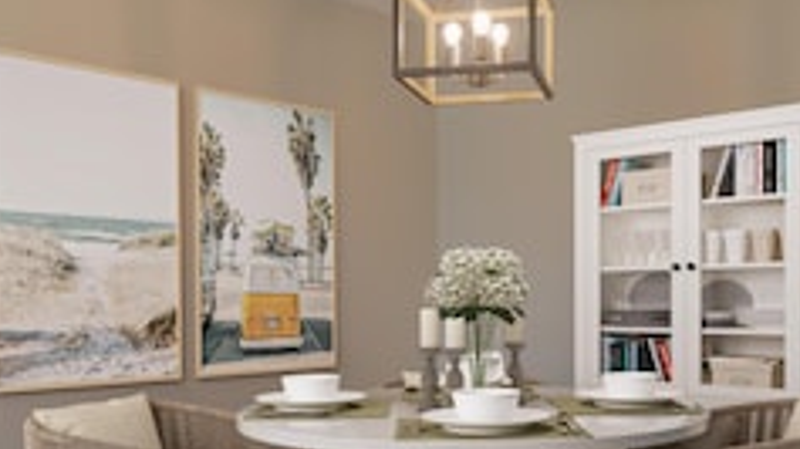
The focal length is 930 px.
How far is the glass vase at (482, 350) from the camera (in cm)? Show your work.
Edges: (484, 313), (485, 386)
Actual size ≈ 20.4 cm
Size in pixels = √((485 - 484)² + (386 - 313)²) = 73 px
Distance = focal length · actual size / size in pixels = 930 · 20.4 / 73 = 259.9 cm
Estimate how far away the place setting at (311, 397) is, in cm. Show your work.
Edges: (254, 398), (369, 398)
Actual size ≈ 31.7 cm
Size in pixels = 369 - 254 = 115 px
Distance = focal length · actual size / size in pixels = 930 · 31.7 / 115 = 256.4 cm
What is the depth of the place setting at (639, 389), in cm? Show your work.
Edges: (577, 393), (681, 393)
Actual size ≈ 28.9 cm
Size in pixels = 681 - 577 = 104 px
Distance = focal length · actual size / size in pixels = 930 · 28.9 / 104 = 258.4 cm
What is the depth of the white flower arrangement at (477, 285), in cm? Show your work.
Edges: (427, 286), (529, 286)
Actual size ≈ 27.5 cm
Size in pixels = 529 - 427 = 102 px
Distance = focal length · actual size / size in pixels = 930 · 27.5 / 102 = 250.7 cm
